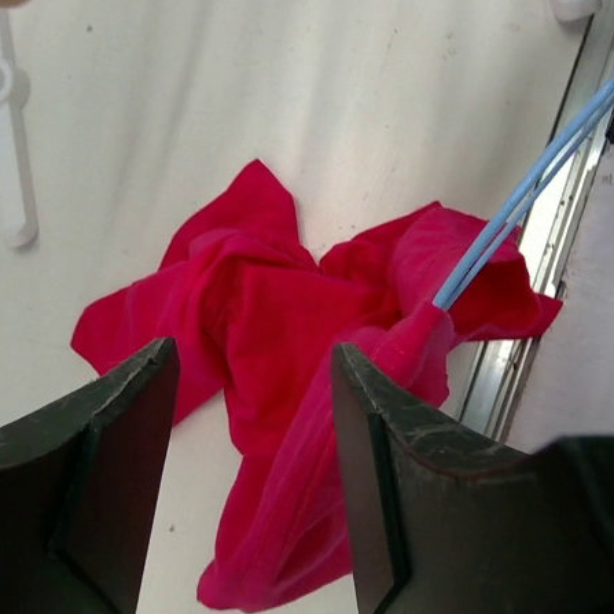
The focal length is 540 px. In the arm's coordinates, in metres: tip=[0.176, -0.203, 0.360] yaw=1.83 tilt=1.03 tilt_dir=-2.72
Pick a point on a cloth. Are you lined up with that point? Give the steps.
Cloth: at (256, 315)
Spot straight below the gripper: (369, 359)
Gap right in the image: about -0.082 m
Gap up in the image: about 0.035 m
Image right, in the arm's axes = (cos(yaw), sin(yaw)) = (cos(1.83), sin(1.83)) = (-0.256, 0.967)
Image up, in the arm's axes = (-sin(yaw), cos(yaw)) = (-0.967, -0.256)
Move = gap right * image right + gap up * image up = -0.082 * (-0.256, 0.967) + 0.035 * (-0.967, -0.256) = (-0.013, -0.088) m
Goal = tip + move = (0.176, -0.203) + (-0.013, -0.088) = (0.163, -0.291) m
Length of the move = sqrt((-0.013)^2 + (-0.088)^2) = 0.089 m
Lined up (within 0.02 m)? 0.089 >= 0.02, so no
